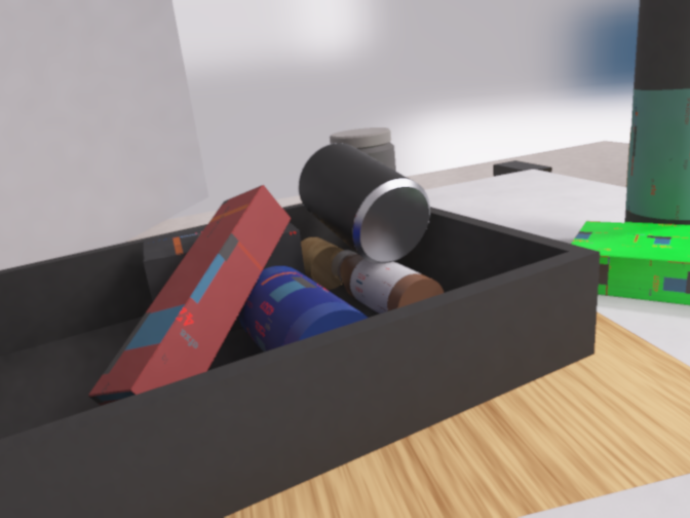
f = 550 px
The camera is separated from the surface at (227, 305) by 367 millimetres.
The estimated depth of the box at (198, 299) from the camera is 348 millimetres.
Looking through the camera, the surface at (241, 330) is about 467 millimetres away.
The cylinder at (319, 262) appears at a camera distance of 521 millimetres.
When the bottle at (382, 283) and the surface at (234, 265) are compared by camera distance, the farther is the bottle at (382, 283).
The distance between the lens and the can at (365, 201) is 420 millimetres.
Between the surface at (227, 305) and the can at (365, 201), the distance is 132 millimetres.
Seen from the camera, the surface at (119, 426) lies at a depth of 234 millimetres.
